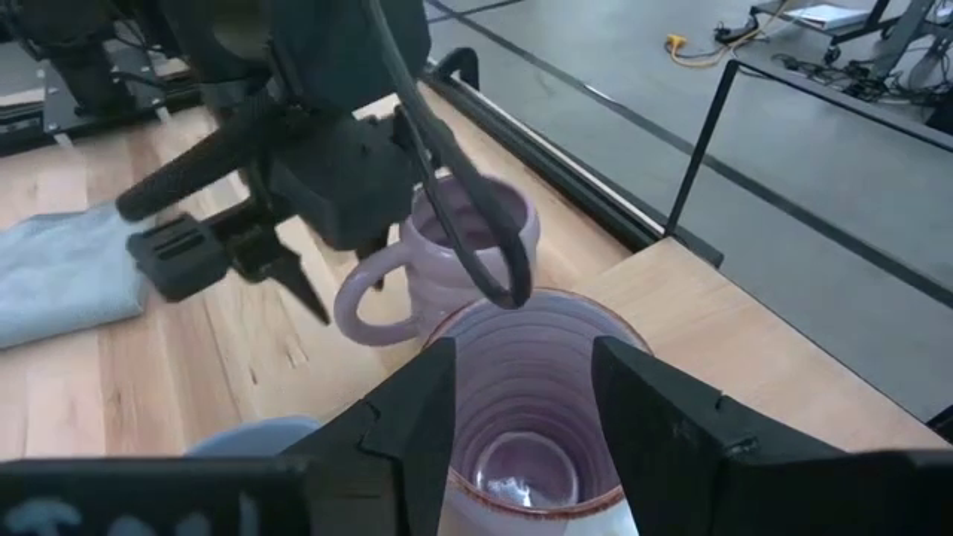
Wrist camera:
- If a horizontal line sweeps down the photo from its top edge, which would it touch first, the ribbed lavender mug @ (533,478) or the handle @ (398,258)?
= the handle
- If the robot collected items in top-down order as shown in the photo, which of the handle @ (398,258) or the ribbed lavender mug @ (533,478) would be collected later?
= the ribbed lavender mug
